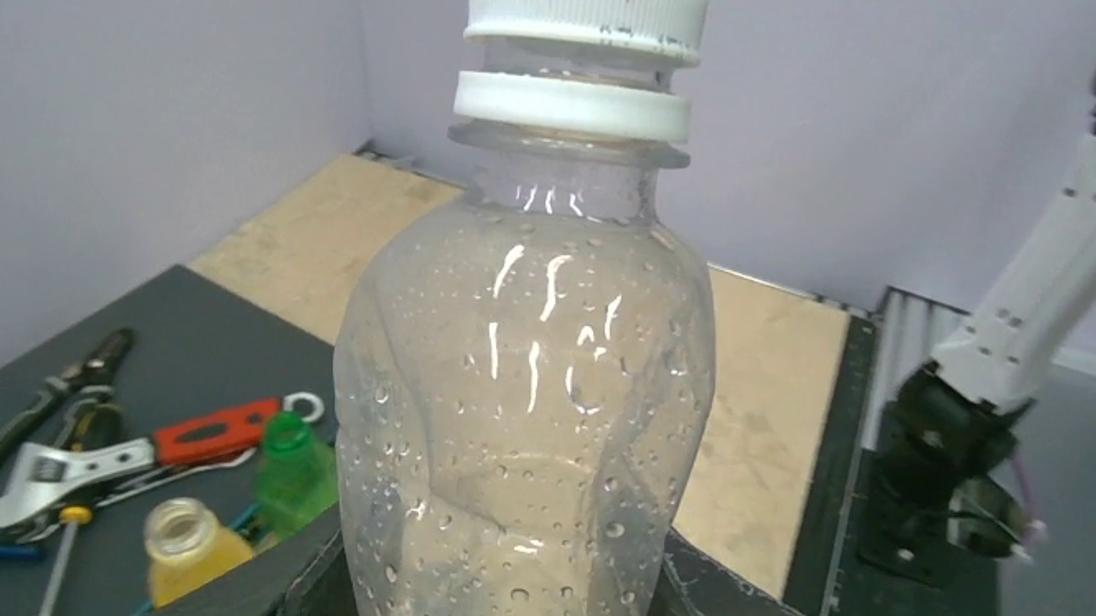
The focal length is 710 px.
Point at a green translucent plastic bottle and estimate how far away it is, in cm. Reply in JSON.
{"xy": [299, 490], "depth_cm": 47.6}
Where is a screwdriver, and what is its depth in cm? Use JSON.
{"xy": [94, 415], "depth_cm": 56.4}
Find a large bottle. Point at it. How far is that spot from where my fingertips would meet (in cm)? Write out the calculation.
Where the fingertips would meet: pixel (502, 496), depth: about 14.8 cm
Large bottle: pixel (526, 346), depth: about 8.5 cm
Forward = object depth - fingertip depth = 8.5 - 14.8 = -6.3 cm
Right of the fingertips: about 0.6 cm
Down from the fingertips: about -2.8 cm
Straight-line distance = sqrt(forward^2 + right^2 + down^2) = sqrt((-6.3)^2 + 0.6^2 + (-2.8)^2) = 6.9 cm
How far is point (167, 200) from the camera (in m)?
0.75
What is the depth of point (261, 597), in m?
0.08
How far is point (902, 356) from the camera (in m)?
0.77
